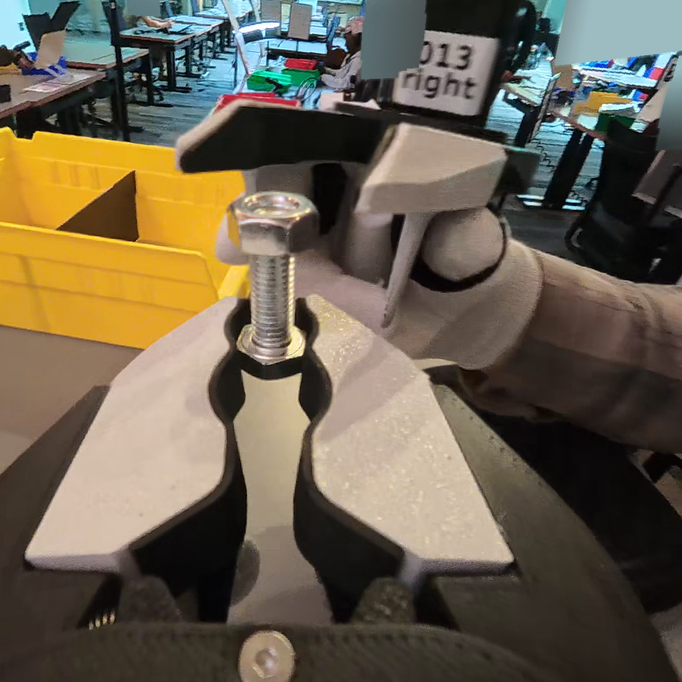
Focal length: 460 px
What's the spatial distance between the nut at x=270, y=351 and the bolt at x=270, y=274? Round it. 2 cm
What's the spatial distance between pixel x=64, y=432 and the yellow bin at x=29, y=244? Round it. 28 cm
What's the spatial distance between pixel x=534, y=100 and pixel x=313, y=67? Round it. 177 cm
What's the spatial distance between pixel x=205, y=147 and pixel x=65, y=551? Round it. 8 cm
